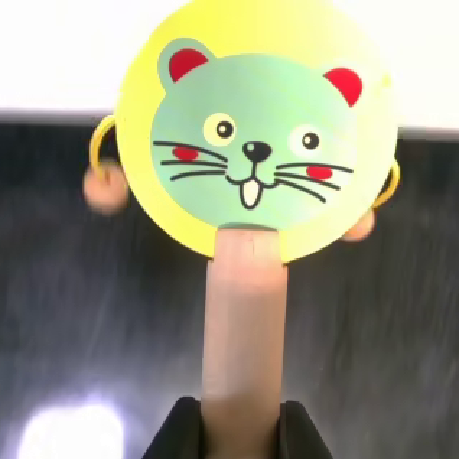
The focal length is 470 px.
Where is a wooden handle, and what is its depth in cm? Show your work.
Position in the image: (246, 282)
Endpoints: (203, 373), (281, 377)
Apparent size = √((281 − 203)² + (377 − 373)²) = 78 px
Actual size ≈ 1.3 cm
Depth = focal length × actual size ÷ apparent size = 470 × 1.3 ÷ 78 = 7.8 cm
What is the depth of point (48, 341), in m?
0.228
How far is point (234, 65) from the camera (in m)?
0.075
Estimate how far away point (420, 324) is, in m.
0.265
